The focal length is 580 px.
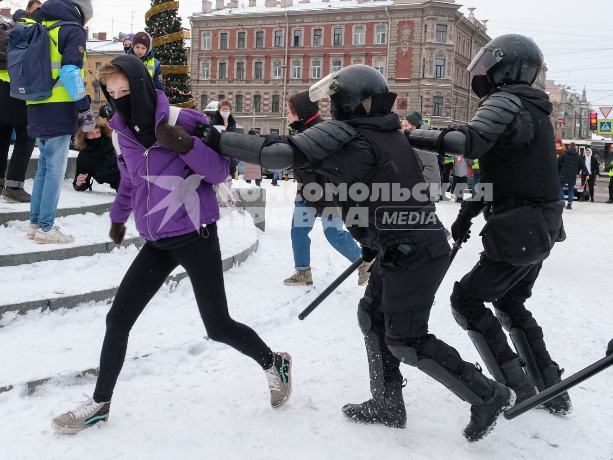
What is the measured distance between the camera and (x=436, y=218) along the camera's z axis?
2.90 m

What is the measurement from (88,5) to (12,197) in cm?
200

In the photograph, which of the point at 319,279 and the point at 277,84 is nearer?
the point at 319,279

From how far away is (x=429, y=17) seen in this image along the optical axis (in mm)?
50532

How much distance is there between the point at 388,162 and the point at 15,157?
14.6 ft

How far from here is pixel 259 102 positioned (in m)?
57.0

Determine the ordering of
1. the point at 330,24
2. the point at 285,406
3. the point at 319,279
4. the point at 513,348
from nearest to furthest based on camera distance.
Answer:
the point at 285,406, the point at 513,348, the point at 319,279, the point at 330,24

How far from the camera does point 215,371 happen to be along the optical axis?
148 inches

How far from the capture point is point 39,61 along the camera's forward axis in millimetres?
5074

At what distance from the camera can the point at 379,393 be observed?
3.15 meters

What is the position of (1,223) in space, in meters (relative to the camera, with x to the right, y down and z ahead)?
(-2.77, -0.06, 5.31)

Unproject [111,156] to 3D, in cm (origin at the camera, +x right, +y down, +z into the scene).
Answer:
(-241, -91, 721)

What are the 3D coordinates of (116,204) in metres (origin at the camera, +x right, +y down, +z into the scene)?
(-1.06, -0.15, 3.26)

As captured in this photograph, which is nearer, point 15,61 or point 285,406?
point 285,406

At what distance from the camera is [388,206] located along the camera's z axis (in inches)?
110

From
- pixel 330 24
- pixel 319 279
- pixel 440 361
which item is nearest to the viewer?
pixel 440 361

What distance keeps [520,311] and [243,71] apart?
56874 mm

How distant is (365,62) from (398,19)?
213 inches

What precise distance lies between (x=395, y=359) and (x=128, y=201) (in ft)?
5.57

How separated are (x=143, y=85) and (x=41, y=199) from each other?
2.76 m

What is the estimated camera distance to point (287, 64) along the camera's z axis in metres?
55.8

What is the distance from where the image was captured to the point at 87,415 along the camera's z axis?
116 inches

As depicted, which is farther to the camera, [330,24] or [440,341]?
[330,24]
